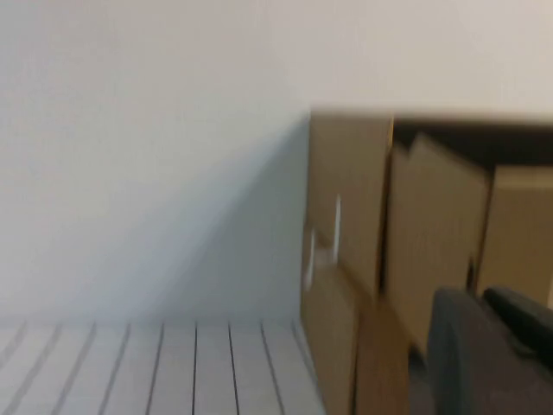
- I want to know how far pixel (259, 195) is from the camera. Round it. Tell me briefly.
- It's about 25 in away.
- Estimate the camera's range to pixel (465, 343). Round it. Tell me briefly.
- 3 in from the camera.
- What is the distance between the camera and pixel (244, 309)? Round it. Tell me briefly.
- Around 27 in.
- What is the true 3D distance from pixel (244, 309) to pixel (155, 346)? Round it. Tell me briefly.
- 5 in or so.
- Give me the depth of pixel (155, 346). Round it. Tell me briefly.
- It's about 25 in away.
